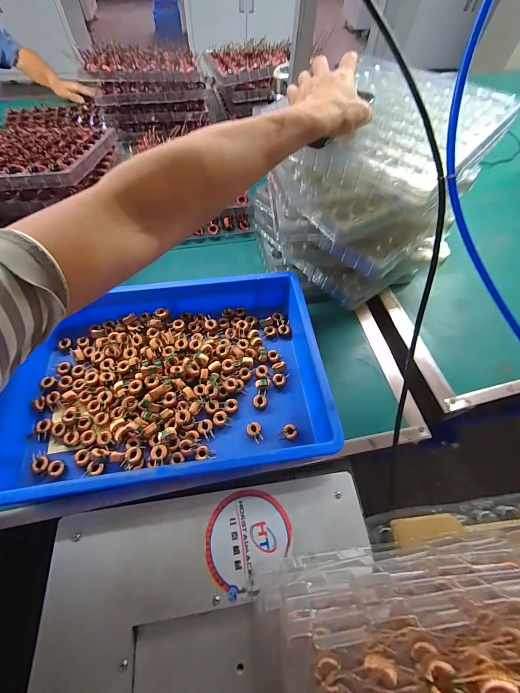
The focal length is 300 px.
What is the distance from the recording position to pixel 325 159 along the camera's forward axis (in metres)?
0.414

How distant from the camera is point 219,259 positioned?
0.634m

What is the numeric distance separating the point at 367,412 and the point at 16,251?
0.462 m

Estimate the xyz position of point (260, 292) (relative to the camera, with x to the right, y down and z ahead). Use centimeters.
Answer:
(-0.1, -9.9, 52.4)

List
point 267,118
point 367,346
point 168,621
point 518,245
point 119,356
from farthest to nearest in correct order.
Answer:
point 518,245
point 367,346
point 119,356
point 168,621
point 267,118

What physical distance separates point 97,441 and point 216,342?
21.8cm

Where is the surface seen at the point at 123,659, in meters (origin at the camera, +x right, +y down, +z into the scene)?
(-0.130, 0.294, 0.310)

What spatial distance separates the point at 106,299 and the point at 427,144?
0.519 meters

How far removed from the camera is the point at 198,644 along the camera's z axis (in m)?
0.329

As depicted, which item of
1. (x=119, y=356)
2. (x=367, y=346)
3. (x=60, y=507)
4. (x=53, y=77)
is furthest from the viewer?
(x=53, y=77)

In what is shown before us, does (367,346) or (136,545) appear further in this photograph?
(367,346)

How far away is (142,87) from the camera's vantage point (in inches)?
26.17

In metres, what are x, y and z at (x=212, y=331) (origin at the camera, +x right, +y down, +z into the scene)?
(-0.082, -0.029, 0.507)

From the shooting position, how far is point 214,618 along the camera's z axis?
0.336m

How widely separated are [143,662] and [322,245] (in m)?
0.566

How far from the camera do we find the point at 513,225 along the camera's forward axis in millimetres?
695

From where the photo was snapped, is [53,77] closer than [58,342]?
No

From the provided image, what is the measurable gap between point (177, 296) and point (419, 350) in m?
0.418

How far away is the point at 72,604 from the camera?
0.330 metres

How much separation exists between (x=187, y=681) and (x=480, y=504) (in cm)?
39.7

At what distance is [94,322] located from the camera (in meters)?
0.500

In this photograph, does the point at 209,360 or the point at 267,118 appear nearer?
the point at 267,118

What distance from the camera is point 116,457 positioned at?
405mm
